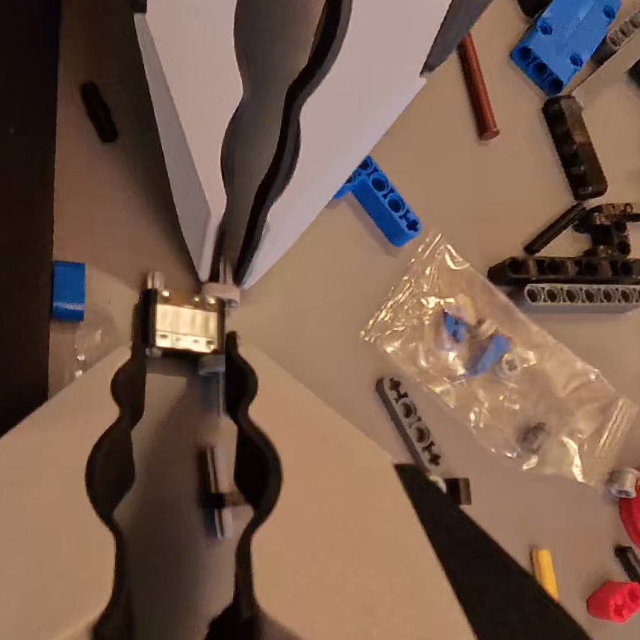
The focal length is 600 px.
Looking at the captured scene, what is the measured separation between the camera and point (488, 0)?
0.139 metres

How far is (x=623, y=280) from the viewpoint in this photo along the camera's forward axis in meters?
0.239

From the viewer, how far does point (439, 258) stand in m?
0.209

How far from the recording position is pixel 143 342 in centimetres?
15.2

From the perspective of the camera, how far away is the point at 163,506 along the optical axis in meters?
0.143

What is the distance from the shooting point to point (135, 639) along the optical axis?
0.425ft

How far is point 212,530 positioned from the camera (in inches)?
5.82

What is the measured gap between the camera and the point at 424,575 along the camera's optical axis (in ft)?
0.252

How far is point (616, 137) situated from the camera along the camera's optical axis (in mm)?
272

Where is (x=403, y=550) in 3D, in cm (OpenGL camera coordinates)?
(1.0, -3.1, -8.0)
